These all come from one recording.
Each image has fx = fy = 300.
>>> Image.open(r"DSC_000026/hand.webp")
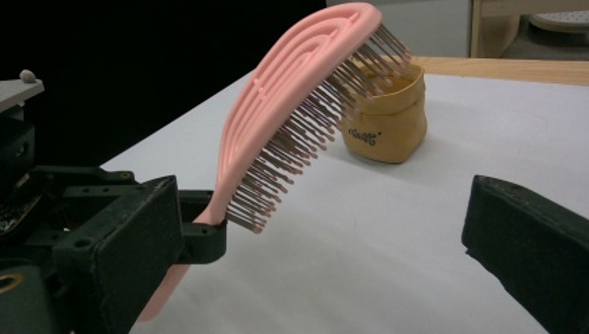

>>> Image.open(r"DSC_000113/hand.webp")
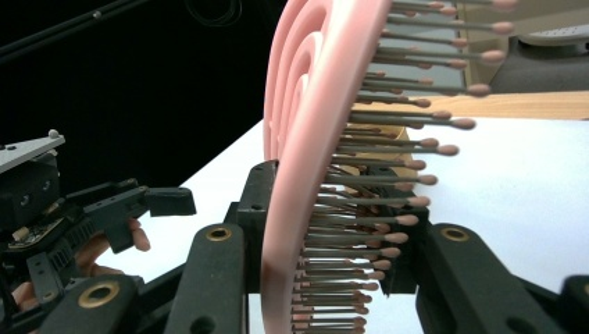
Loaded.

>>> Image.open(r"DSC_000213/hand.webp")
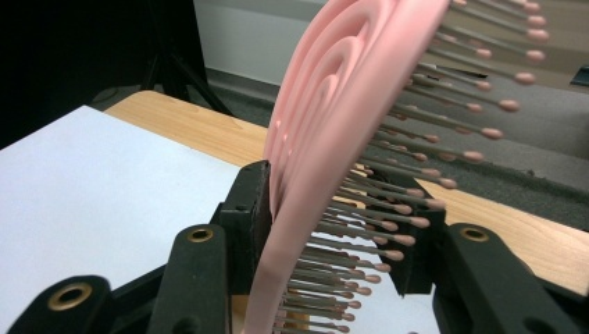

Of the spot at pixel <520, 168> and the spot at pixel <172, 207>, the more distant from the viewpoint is the spot at pixel <520, 168>.
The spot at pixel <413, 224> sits 77 mm from the camera.
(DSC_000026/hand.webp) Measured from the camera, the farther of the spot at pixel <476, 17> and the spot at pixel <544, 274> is the spot at pixel <476, 17>.
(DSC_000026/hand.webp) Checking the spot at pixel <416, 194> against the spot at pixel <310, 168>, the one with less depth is the spot at pixel <416, 194>.
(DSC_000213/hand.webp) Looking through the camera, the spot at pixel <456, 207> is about 323 mm away.
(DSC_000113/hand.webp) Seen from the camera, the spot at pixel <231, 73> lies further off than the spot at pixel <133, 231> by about 1302 mm.
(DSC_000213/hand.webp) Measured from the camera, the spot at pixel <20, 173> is 333 mm away.
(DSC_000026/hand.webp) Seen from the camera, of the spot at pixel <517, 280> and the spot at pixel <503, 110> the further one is the spot at pixel <503, 110>.
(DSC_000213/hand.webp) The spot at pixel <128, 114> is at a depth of 450 mm.
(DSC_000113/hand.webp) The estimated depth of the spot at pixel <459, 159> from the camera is 347 mm.
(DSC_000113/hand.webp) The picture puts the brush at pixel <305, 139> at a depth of 54 mm.
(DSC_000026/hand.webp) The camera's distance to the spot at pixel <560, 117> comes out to 279 mm.
